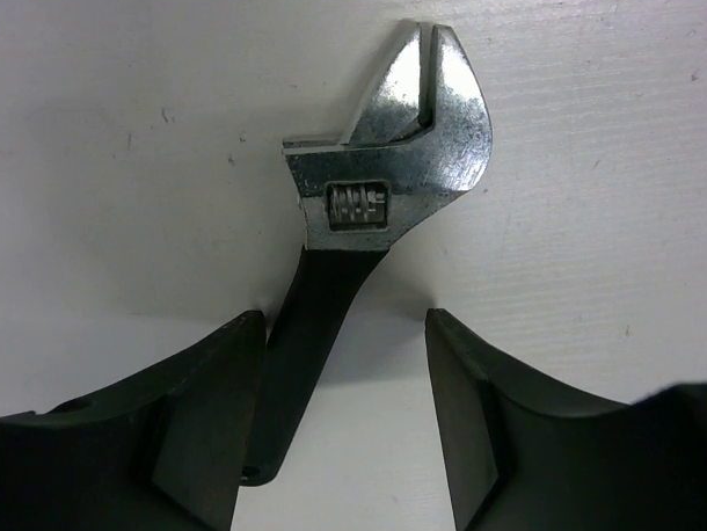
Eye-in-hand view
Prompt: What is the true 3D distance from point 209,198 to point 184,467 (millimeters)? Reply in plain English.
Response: Just about 71 mm.

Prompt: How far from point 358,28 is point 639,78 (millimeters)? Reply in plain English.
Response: 72 mm or so.

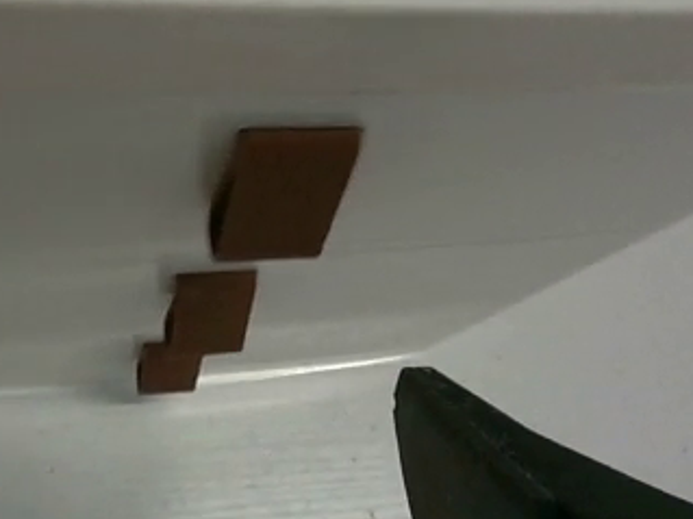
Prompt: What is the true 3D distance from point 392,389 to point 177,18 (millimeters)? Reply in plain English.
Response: Just about 268 mm.

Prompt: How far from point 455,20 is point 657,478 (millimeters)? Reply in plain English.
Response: 314 mm or so.

